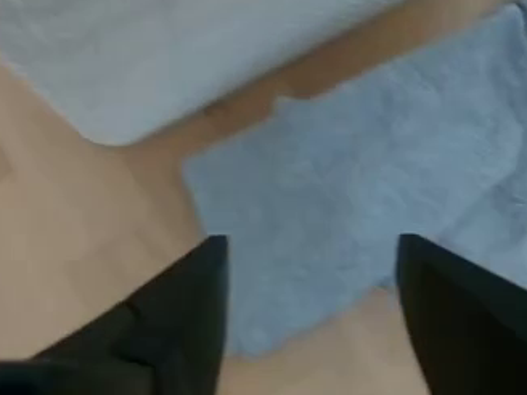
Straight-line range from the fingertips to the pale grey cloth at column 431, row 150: 16.2 cm.
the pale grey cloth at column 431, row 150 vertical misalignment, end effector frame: Down 2.5 cm.
